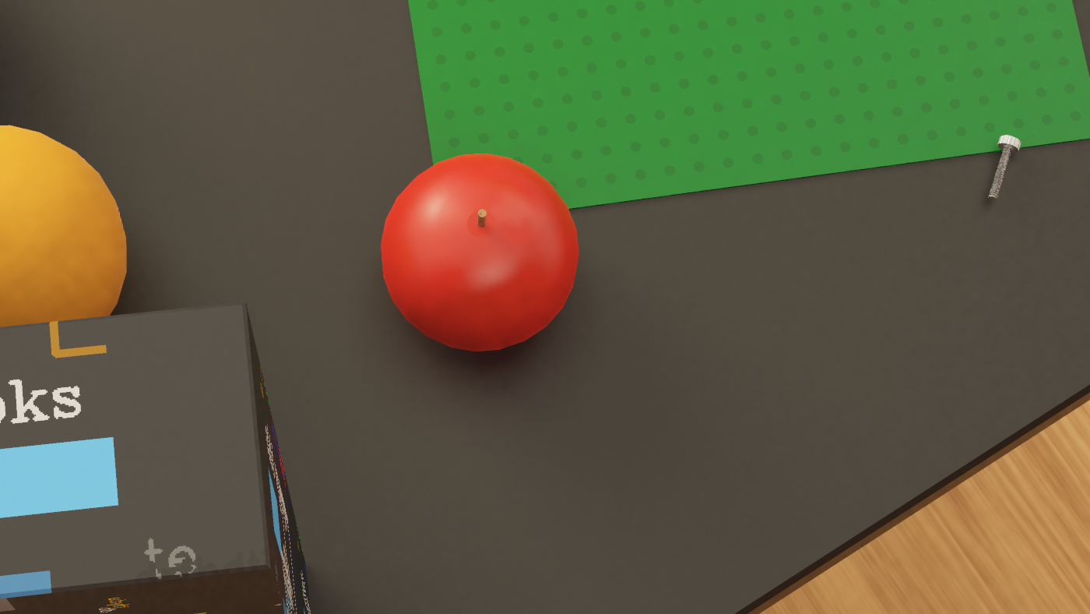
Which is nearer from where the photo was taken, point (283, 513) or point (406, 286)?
point (283, 513)

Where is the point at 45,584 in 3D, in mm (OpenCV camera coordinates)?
(-100, 56, 533)

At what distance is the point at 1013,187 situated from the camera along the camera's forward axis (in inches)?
34.22

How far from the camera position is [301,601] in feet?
2.416

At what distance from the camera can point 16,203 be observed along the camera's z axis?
77.9 centimetres

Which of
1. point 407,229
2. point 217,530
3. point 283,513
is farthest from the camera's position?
point 407,229

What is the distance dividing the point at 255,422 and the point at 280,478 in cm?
12.0

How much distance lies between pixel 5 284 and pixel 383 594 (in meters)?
0.151

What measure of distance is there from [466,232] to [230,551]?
272mm

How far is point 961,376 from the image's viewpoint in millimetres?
850

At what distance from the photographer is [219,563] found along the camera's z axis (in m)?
0.536

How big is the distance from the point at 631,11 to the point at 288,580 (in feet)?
0.996

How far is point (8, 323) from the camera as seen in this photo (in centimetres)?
78.0

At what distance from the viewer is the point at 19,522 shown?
0.536 m

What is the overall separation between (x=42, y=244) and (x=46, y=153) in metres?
0.031

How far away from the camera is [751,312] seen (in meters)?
0.853

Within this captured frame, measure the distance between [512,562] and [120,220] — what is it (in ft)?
0.527

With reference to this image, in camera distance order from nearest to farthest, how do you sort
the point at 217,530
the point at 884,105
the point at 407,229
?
the point at 217,530 < the point at 407,229 < the point at 884,105

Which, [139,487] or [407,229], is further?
[407,229]

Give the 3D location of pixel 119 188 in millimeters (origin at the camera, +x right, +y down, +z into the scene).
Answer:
(-137, -38, 856)

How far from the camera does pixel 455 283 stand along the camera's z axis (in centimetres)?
79.7

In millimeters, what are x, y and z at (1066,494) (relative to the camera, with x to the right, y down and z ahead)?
(348, 125, 1775)

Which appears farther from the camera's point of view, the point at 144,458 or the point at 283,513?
the point at 283,513
